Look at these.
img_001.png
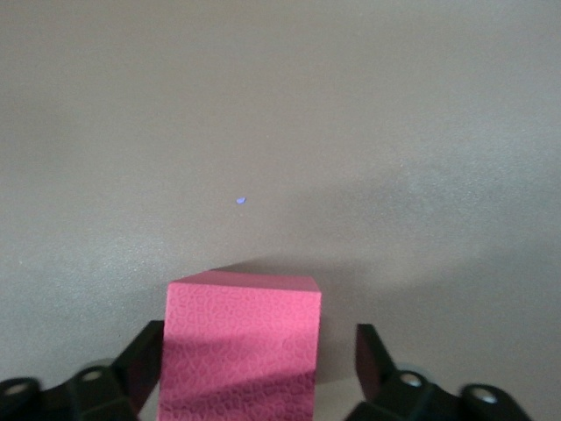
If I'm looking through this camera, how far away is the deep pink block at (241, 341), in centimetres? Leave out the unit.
12.9
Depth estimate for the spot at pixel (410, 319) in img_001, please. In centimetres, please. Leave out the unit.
18.6
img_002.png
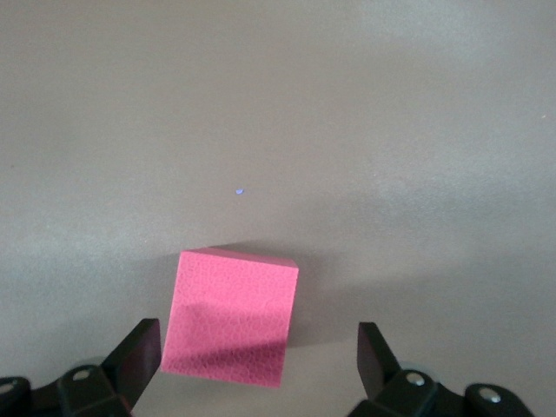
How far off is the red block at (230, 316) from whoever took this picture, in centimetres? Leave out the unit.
16.6
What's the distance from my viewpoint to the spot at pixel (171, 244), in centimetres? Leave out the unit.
22.5
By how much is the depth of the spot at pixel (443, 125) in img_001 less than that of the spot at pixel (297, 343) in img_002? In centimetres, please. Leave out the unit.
3.1
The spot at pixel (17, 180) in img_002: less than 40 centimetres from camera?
yes
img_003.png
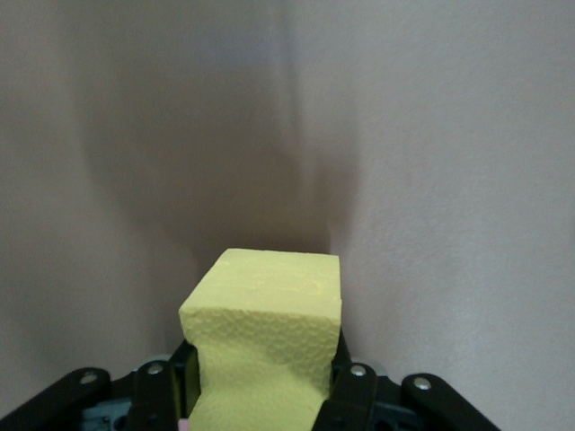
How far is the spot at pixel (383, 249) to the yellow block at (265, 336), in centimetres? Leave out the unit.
9.2
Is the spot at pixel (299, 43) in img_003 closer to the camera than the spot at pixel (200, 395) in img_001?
no
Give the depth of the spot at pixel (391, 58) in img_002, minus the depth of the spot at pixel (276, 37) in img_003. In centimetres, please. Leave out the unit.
7.4
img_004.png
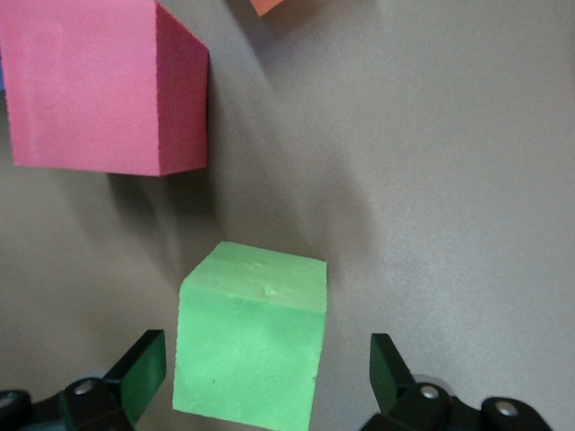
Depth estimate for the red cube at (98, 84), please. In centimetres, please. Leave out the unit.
12.3
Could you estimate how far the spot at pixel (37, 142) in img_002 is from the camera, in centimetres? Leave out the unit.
22.7
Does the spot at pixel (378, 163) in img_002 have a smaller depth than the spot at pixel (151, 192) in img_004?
no
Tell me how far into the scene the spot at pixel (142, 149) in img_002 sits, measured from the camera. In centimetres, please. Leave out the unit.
22.8
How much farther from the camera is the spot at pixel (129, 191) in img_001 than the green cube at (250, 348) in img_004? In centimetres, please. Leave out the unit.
5.4
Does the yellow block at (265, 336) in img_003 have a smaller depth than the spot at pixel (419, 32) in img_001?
yes
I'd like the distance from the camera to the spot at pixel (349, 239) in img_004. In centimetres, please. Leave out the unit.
18.8
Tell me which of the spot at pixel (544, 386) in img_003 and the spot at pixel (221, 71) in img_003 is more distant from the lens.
spot at pixel (544, 386) in img_003
